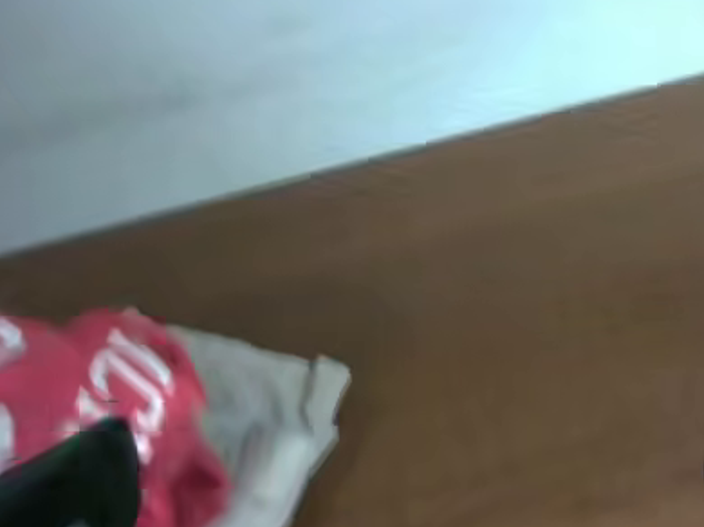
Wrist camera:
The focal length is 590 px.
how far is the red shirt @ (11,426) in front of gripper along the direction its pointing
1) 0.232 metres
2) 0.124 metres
2)
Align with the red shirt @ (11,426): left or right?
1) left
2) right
1)
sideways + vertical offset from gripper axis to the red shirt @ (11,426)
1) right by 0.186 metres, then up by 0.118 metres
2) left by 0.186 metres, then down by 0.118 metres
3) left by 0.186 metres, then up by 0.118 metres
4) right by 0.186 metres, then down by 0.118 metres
2)
